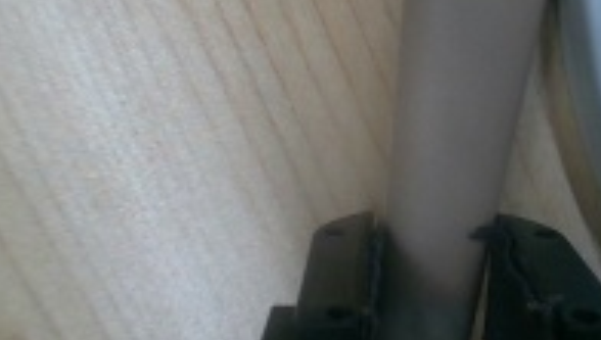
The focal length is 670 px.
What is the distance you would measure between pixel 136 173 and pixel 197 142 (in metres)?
0.01

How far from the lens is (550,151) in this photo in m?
0.11

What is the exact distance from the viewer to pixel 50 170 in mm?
121

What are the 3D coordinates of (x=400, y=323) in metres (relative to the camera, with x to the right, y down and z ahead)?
(0.014, 0.021, 0.090)

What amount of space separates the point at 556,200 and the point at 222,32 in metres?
0.07

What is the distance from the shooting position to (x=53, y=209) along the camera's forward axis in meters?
0.12

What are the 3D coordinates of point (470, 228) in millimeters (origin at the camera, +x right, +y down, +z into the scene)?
(22, 8, 86)

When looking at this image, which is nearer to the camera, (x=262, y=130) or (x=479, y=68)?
(x=479, y=68)

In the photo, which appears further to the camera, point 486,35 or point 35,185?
point 35,185

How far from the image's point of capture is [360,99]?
11.6 cm

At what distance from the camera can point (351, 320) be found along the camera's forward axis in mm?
74

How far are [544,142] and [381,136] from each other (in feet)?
0.09

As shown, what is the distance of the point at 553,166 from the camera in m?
0.11

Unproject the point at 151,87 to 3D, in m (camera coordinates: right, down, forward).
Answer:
(-0.025, -0.014, 0.119)

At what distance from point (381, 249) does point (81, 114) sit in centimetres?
6.0

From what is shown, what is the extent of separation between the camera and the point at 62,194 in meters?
0.12

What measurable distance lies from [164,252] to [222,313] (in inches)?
0.59

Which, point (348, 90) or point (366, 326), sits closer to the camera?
point (366, 326)

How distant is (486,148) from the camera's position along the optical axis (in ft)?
0.27

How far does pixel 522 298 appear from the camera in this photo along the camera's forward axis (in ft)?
0.25

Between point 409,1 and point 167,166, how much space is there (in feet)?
0.18
